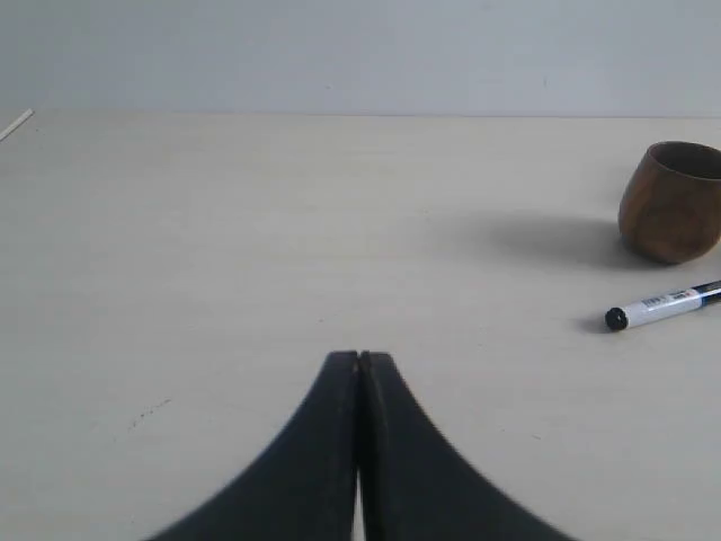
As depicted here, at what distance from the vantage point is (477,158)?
581mm

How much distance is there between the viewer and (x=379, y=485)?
0.072 meters

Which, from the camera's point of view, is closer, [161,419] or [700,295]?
[161,419]

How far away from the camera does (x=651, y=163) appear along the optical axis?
400 mm

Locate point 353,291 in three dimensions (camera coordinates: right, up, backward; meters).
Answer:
(-0.004, -0.033, -0.404)

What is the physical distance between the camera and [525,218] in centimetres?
48.7

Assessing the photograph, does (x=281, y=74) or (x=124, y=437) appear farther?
(x=281, y=74)

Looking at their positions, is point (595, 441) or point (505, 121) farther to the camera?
point (505, 121)

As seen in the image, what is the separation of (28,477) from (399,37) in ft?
1.714

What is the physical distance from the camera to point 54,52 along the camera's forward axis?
2.039ft

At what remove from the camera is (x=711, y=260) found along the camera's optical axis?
44.0 cm

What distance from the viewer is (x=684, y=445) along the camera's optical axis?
0.996ft

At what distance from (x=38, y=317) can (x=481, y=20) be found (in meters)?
0.507

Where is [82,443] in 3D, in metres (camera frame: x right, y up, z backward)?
(-0.147, -0.106, -0.299)

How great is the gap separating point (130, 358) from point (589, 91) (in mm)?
573

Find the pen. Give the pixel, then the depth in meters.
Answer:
[664,306], 0.379 meters

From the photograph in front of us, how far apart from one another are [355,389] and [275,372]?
0.832 feet

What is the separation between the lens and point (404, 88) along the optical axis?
2.125 ft
